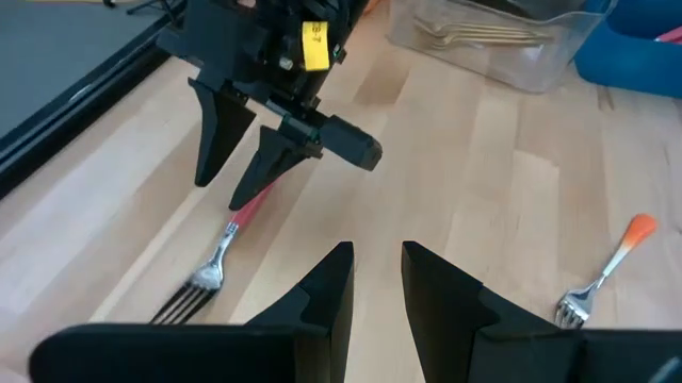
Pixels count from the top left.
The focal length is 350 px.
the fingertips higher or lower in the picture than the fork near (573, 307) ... higher
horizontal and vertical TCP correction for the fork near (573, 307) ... right 6.7 inches, then down 4.8 inches
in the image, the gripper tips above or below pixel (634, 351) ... above
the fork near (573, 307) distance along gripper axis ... 5.0 inches
